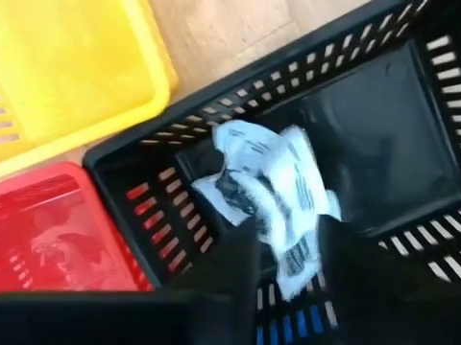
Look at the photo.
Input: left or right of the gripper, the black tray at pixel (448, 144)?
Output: I'm going with right.
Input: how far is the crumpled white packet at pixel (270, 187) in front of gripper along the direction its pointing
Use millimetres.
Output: Close to 35 millimetres.
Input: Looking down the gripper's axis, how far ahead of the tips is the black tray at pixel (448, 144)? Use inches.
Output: 1.9 inches.
